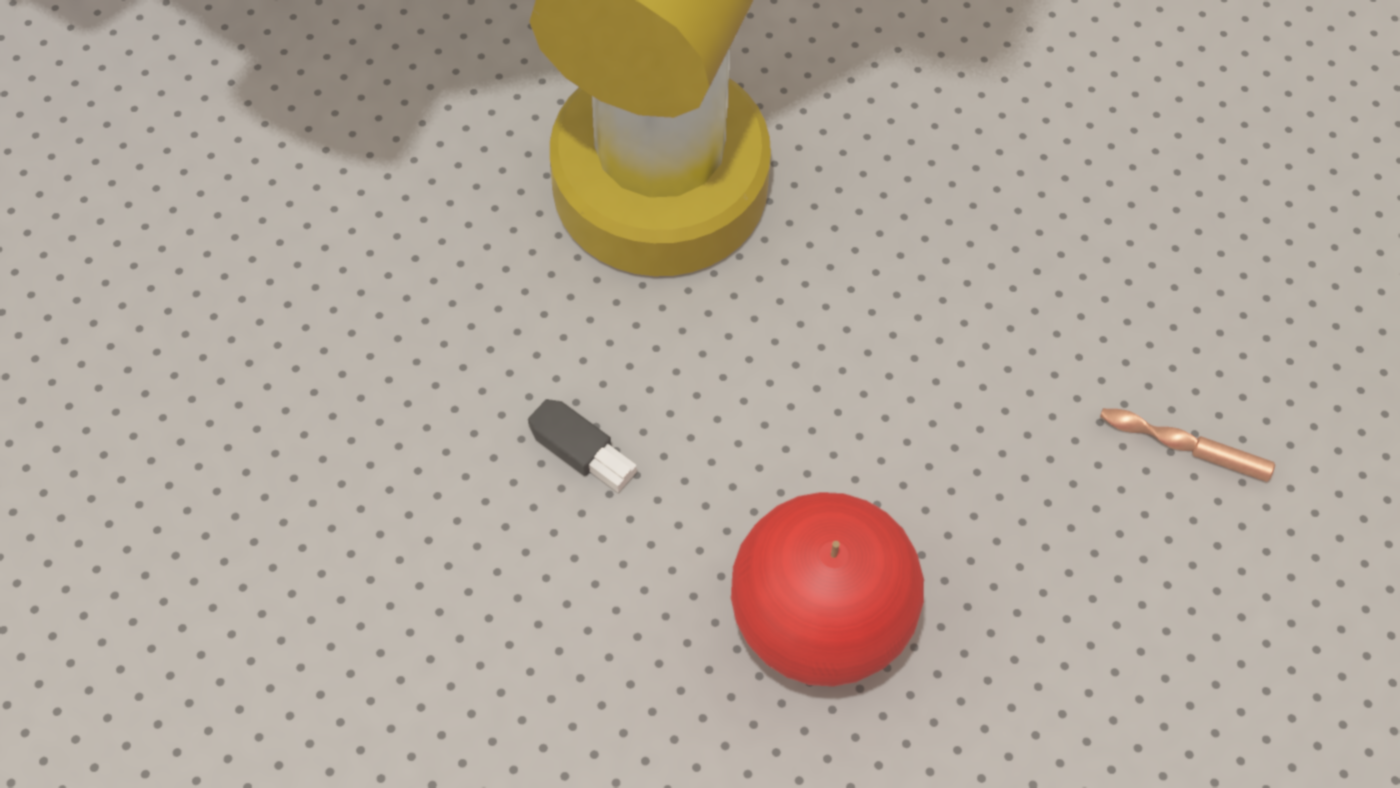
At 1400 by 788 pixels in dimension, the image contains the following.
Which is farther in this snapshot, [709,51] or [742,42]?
[742,42]

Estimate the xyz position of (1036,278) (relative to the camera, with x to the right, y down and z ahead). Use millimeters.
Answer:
(143, -49, 871)

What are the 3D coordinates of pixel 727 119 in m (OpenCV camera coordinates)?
(0.012, -0.115, 0.862)

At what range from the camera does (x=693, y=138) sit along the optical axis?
2.666 feet

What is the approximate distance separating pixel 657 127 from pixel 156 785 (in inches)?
12.34

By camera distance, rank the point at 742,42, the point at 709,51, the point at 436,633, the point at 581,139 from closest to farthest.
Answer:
1. the point at 709,51
2. the point at 436,633
3. the point at 581,139
4. the point at 742,42

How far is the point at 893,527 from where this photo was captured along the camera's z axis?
2.484ft

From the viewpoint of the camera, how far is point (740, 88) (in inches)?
34.36

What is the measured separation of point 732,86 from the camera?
87.0cm

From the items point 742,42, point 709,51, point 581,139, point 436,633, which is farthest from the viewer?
point 742,42

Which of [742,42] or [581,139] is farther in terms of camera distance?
[742,42]

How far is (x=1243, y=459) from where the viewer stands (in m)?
0.82

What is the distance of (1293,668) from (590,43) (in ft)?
1.18

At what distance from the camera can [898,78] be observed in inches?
36.06

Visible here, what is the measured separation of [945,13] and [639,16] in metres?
0.26

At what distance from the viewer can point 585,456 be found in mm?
817

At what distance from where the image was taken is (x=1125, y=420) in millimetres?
834

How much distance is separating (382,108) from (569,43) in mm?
180

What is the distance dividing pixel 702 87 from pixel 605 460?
0.531 ft

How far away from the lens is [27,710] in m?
0.78

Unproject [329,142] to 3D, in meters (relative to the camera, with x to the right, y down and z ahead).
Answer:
(-0.162, -0.110, 0.895)

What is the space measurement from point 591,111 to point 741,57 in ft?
0.30
